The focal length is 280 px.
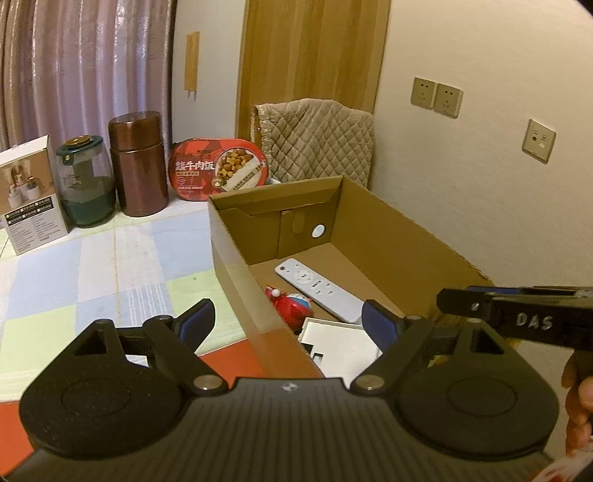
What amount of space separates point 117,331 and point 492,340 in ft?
0.431

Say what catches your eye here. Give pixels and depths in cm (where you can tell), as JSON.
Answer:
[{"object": "white remote", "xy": [319, 289], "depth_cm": 37.2}, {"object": "open cardboard box", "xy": [389, 223], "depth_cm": 35.6}, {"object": "red rice-meal box", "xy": [219, 169], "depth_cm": 54.1}, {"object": "quilted cloth", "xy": [319, 137], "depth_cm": 71.5}, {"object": "brown canister", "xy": [137, 163], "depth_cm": 44.3}, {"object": "green-lidded glass jar", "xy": [85, 182]}]

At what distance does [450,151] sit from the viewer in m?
0.688

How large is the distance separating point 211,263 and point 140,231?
165mm

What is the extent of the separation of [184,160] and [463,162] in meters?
0.725

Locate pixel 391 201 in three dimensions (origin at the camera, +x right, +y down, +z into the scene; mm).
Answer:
(353, -124, 916)

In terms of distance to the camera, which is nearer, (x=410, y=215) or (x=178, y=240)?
(x=178, y=240)

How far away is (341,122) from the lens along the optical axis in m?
0.733

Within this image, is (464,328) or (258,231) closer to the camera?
(464,328)

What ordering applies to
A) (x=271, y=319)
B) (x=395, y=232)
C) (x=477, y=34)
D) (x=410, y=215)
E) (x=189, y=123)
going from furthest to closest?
(x=189, y=123)
(x=410, y=215)
(x=477, y=34)
(x=395, y=232)
(x=271, y=319)

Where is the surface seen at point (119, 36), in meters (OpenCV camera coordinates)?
(-0.761, -0.892, 0.810)

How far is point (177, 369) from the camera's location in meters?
0.063

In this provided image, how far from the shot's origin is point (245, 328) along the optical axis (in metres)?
0.306

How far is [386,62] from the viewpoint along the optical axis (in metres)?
0.755

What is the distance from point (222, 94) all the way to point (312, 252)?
501mm

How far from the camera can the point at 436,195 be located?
0.766 m

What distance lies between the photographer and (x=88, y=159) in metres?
0.387

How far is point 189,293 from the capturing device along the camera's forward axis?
0.359 m
